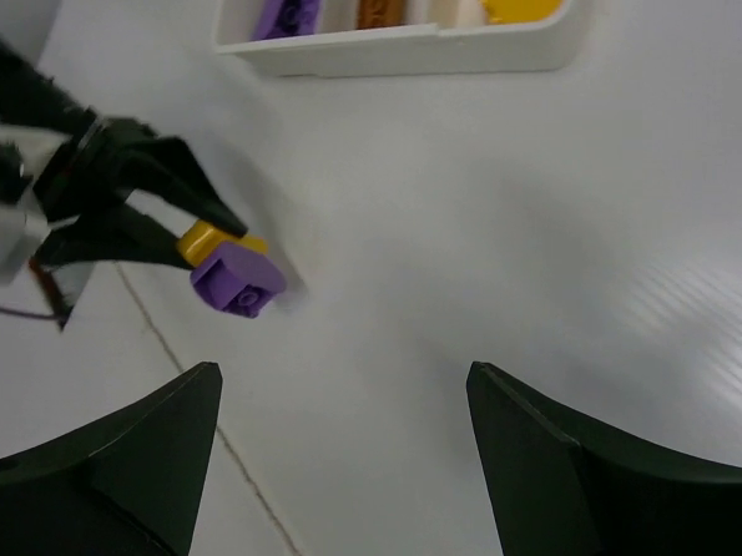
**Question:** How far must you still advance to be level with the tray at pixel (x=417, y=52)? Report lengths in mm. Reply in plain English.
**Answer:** Something like 238 millimetres.

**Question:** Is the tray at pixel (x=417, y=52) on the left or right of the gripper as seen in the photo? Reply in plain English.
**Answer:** Right for the tray at pixel (x=417, y=52).

